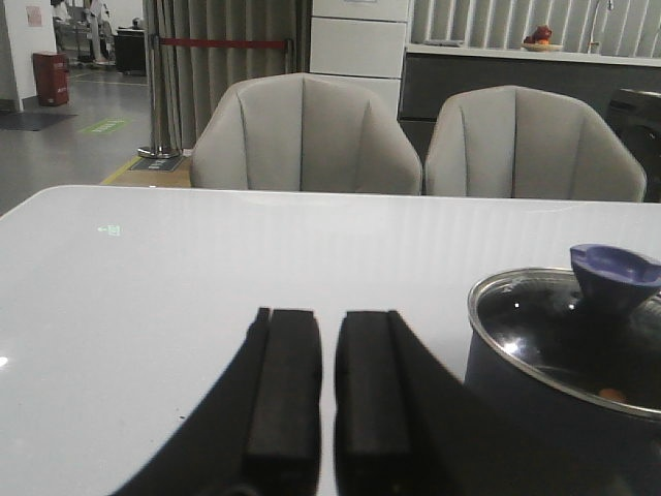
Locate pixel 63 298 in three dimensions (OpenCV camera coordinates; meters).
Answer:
(-0.266, 0.070, 0.512)

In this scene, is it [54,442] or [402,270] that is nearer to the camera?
[54,442]

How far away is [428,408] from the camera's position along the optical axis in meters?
0.077

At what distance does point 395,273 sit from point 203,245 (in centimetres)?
24.4

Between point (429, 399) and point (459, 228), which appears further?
point (459, 228)

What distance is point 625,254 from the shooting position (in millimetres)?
343

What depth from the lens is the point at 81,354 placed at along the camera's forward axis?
42.7 centimetres

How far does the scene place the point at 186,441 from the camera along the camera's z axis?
0.070 m

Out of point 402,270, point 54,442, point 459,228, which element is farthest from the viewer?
point 459,228

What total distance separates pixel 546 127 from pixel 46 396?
113.7cm

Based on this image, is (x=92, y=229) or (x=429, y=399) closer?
(x=429, y=399)

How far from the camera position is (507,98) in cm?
121.4

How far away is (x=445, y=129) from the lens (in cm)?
114.2

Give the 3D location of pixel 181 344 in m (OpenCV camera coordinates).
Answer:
(-0.131, 0.103, 0.449)

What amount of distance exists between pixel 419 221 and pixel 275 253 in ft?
0.826

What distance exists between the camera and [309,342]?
9.8 centimetres

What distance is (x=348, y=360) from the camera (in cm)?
9.7

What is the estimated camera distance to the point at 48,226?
2.211 ft

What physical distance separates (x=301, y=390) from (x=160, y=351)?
0.387 meters

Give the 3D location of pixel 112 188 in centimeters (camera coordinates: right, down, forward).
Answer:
(-35.4, -6.3, 82.8)

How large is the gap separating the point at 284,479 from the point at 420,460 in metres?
0.020

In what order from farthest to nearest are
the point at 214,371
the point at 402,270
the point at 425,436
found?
the point at 402,270, the point at 214,371, the point at 425,436

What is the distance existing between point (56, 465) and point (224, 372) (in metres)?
0.306
